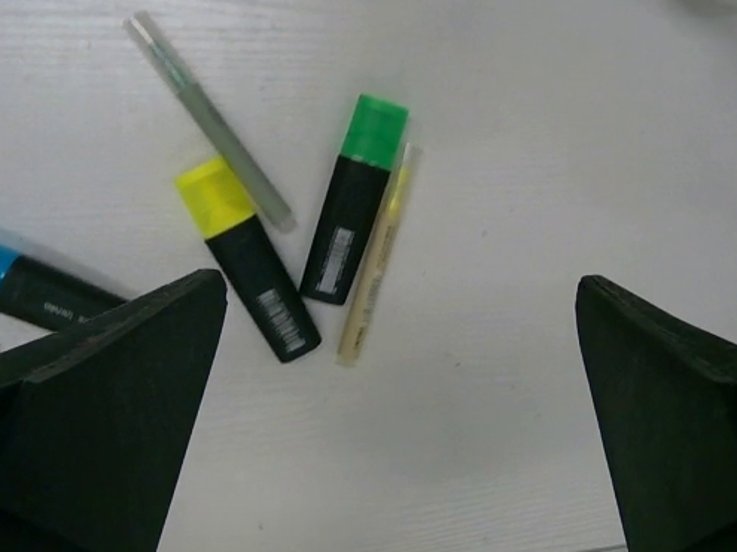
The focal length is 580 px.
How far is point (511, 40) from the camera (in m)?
0.311
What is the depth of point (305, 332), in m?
0.287
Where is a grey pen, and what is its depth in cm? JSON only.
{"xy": [142, 26], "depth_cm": 26.8}
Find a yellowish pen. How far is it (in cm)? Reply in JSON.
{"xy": [389, 216], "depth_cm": 29.5}
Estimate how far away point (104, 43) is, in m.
0.266
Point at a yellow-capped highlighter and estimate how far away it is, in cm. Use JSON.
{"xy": [218, 201], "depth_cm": 27.0}
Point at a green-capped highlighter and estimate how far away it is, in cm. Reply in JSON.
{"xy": [372, 142], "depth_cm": 28.4}
